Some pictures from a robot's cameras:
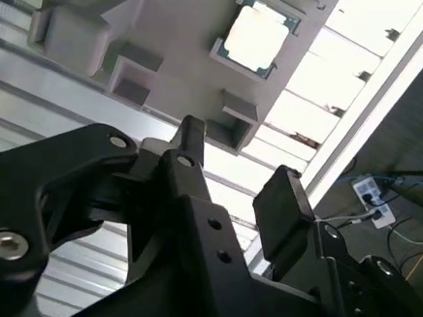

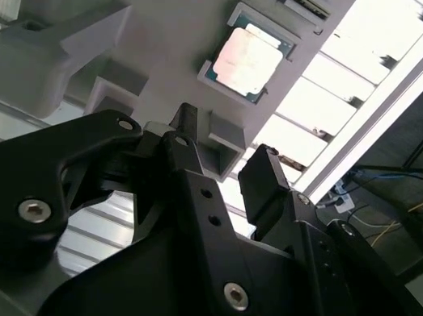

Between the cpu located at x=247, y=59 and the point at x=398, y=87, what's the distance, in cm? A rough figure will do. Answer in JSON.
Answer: {"estimate_cm": 14}
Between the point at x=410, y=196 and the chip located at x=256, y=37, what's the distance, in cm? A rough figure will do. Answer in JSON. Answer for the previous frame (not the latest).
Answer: {"estimate_cm": 125}
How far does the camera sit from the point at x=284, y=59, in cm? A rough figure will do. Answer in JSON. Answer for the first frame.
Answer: {"estimate_cm": 34}
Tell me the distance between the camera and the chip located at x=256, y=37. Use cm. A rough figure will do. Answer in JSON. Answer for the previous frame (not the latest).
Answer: {"estimate_cm": 32}
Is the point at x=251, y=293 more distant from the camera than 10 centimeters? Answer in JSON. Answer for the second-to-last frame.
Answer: {"estimate": false}
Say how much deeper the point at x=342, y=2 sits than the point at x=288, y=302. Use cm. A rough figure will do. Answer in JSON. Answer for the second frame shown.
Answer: {"estimate_cm": 16}
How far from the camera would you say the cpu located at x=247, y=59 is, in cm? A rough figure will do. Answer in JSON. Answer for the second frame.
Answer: {"estimate_cm": 24}
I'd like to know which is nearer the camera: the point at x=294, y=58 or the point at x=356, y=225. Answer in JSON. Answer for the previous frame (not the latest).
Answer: {"estimate": "point at x=294, y=58"}
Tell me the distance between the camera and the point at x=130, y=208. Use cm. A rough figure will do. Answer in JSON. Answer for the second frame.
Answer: {"estimate_cm": 35}
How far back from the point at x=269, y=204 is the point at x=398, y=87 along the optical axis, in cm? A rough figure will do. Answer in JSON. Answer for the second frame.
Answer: {"estimate_cm": 15}
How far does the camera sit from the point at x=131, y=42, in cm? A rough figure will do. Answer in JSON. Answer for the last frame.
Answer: {"estimate_cm": 25}
